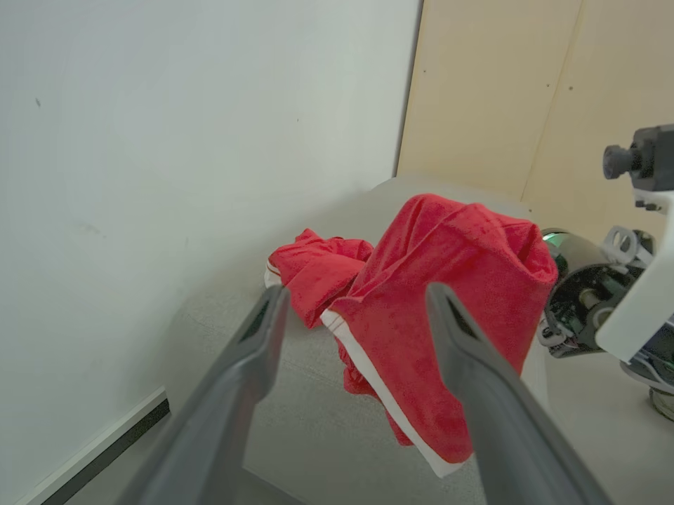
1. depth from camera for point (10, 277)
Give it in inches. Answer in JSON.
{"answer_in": 16.7}
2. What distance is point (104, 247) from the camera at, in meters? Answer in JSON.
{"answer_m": 0.530}
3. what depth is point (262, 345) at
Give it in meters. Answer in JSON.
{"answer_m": 0.083}
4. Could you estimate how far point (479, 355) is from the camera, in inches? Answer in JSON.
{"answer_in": 3.0}
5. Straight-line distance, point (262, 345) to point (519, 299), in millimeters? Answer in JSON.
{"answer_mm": 137}
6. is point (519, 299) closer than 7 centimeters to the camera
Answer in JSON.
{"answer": false}
